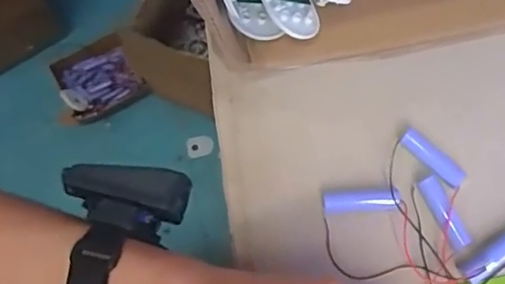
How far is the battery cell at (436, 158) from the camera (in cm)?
37.3
